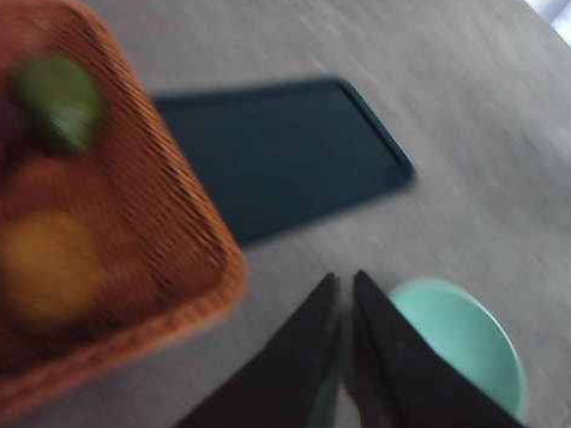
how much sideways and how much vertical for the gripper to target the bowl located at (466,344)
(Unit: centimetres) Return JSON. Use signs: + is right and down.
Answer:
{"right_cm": 9.2, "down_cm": 21.8}
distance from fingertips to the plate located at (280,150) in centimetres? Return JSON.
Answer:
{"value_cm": 39.4}
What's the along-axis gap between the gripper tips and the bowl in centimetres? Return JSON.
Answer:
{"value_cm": 24.7}
